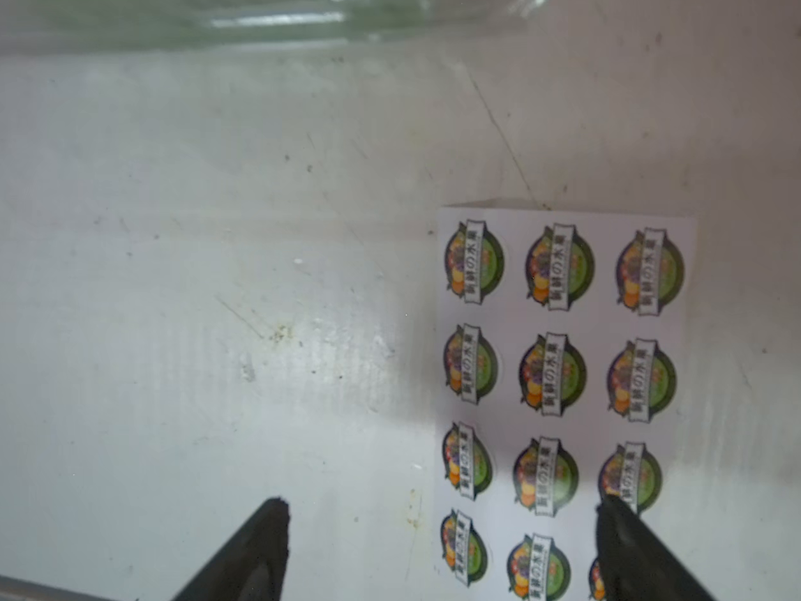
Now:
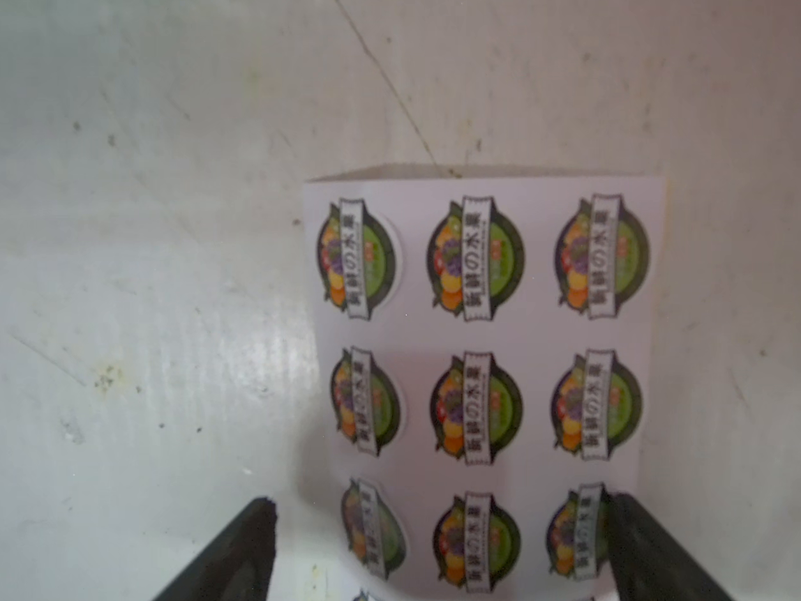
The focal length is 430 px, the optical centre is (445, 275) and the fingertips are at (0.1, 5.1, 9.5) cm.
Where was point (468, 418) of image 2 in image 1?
[546, 381]
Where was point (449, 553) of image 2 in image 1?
[524, 482]
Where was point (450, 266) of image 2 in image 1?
[541, 270]
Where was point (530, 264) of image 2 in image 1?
[598, 273]
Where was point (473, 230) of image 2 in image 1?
[559, 246]
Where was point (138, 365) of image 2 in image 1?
[303, 326]
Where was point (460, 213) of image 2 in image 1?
[551, 235]
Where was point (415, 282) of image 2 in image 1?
[516, 280]
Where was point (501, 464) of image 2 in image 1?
[568, 417]
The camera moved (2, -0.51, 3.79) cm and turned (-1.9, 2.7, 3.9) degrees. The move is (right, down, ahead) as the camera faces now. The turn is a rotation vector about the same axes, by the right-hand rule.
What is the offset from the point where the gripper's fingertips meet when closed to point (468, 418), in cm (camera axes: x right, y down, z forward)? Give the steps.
In image 1: (546, 381)
Lens distortion: small
Without the rotation = (546, 381) rotated by (1.9, -2.7, -3.9) degrees = (531, 359)
Disparity in x = 531 − 468 = 63 px
Pixels from centre = 531 − 445 = 86 px
Depth = (focal length × move right − pixels from centre × move ahead) ÷ disparity = (430 × 2 − 86 × 3.79) ÷ 63 = (860 − 325.94) ÷ 63 = 534.06 ÷ 63 = 8.5 cm
Right of the camera ≈ 0.5 cm
Down from the camera ≈ 2.6 cm
From the fingertips = (right, down, depth) − fingertips = (0.5, 2.6, 8.5) − (0.1, 5.1, 9.5) = (0.4, -2.5, -1.0) cm
Is that point where the fingertips would close? no
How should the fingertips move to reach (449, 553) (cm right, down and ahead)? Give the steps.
In image 1: (524, 482)
Lens distortion: small
Without the rotation = (524, 482) rotated by (1.9, -2.7, -3.9) degrees = (515, 458)
Disparity in y = 458 − 553 = -95 px
Pixels from centre = 458 − 275 = 183 px
Depth = (focal length × move down − pixels from centre × move ahead) ÷ disparity = (430 × (-0.51) − 183 × 3.79) ÷ (-95) = (-219.3 − 693.57) ÷ (-95) = -912.87 ÷ (-95) = 9.6 cm
Right of the camera ≈ 0.1 cm
Down from the camera ≈ 5.8 cm
From the fingertips = (right, down, depth) − fingertips = (0.1, 5.8, 9.6) − (0.1, 5.1, 9.5) = (0.0, 0.7, 0.1) cm
Is that point where the fingertips would close? yes
